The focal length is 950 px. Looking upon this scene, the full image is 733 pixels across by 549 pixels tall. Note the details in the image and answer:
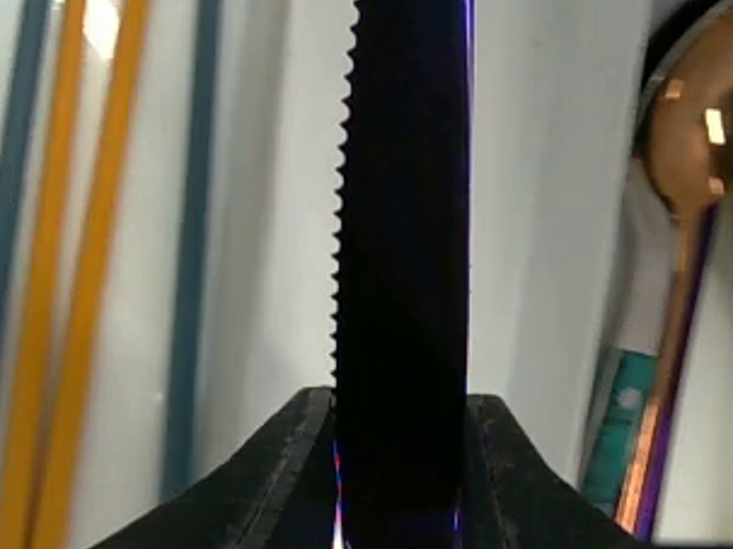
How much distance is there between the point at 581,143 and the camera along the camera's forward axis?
0.241m

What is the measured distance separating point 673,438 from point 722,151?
87 millimetres

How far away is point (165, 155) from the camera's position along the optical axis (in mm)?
206

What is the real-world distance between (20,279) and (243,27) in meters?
0.071

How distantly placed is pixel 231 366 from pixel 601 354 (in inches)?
3.98

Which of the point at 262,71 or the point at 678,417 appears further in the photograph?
the point at 678,417

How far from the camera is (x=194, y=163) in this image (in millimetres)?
208

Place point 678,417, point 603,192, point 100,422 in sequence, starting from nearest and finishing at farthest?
point 100,422, point 603,192, point 678,417

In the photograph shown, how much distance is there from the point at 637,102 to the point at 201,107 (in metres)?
0.108

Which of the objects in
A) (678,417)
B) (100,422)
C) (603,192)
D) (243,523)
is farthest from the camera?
(678,417)

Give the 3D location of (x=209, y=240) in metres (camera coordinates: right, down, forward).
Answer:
(-0.034, -0.007, 0.212)

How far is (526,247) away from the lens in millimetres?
243

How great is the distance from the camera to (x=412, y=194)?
0.119 m

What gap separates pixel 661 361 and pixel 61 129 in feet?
0.538

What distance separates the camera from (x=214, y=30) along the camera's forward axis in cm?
20.7

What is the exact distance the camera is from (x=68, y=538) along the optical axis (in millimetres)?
209

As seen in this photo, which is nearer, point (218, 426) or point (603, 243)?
point (218, 426)

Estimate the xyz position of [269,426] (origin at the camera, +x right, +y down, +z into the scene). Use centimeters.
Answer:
(-1.3, 2.0, 12.6)

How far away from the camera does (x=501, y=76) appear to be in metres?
0.235

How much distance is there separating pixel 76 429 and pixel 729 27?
0.177 meters

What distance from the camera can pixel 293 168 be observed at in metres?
0.218

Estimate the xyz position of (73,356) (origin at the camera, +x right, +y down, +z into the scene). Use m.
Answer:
(-0.062, 0.018, 0.203)
